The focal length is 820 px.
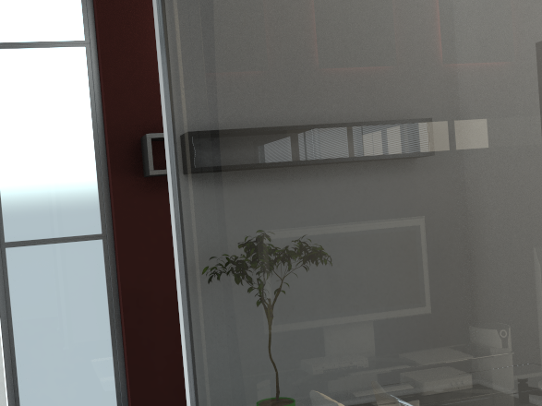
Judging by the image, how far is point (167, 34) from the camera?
6.21 feet

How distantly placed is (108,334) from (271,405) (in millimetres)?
5268

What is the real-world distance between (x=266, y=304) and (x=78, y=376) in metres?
5.35

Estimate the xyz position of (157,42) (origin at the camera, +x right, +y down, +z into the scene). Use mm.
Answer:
(-276, -389, 2001)

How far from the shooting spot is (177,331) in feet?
20.7

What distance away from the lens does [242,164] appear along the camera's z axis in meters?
1.35

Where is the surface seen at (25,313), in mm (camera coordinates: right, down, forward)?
(-1873, 841, 6176)

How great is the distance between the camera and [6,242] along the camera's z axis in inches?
242

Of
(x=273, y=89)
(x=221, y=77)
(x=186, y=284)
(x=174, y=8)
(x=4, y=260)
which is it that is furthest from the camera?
(x=4, y=260)

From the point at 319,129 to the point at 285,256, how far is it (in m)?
0.24

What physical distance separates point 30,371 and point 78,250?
3.25 ft

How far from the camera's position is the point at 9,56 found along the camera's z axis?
6185 mm

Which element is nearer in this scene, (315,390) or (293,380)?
(315,390)

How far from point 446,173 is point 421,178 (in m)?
0.05

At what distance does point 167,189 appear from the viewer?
20.7 feet

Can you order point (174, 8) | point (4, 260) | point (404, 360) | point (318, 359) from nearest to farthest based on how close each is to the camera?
point (404, 360) < point (318, 359) < point (174, 8) < point (4, 260)

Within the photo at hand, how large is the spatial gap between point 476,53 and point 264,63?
0.57 m

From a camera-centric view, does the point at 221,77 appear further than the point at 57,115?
No

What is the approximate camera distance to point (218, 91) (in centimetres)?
147

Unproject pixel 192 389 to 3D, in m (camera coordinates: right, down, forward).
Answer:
(-0.19, 0.44, 1.93)

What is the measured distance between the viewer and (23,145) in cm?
620

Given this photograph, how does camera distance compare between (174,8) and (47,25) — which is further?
(47,25)

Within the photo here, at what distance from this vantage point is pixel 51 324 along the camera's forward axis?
6.23 m
